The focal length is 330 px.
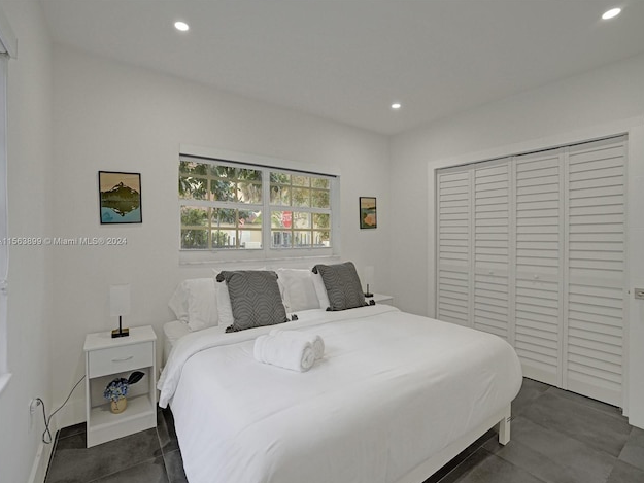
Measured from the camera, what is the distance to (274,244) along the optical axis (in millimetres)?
3575

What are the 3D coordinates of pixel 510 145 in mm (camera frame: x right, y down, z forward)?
(1865, -947, 3227)

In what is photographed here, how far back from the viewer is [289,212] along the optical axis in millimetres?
3705

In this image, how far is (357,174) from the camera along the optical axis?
163 inches

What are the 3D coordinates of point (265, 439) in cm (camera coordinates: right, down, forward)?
(-21, 72, 119)

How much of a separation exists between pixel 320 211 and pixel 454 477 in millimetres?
2824

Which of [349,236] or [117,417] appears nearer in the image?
[117,417]

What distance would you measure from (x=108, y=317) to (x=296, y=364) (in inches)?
67.7

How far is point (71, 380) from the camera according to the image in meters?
2.43

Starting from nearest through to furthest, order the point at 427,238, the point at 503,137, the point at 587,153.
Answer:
the point at 587,153 → the point at 503,137 → the point at 427,238

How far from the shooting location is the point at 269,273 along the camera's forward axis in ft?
8.98

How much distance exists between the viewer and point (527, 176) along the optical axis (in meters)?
3.16

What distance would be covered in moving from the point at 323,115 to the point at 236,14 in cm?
178

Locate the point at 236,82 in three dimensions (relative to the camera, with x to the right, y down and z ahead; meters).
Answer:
(-0.76, -1.42, 2.93)

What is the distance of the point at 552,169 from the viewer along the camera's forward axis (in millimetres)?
2992

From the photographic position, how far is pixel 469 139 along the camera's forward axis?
11.7ft

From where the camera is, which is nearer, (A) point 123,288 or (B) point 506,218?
(A) point 123,288

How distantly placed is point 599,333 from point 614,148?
1527 millimetres

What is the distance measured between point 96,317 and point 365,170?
127 inches

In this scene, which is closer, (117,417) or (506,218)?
(117,417)

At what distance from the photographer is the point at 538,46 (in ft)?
7.83

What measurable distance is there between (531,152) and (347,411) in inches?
119

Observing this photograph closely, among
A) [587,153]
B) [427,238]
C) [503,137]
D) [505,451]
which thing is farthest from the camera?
[427,238]
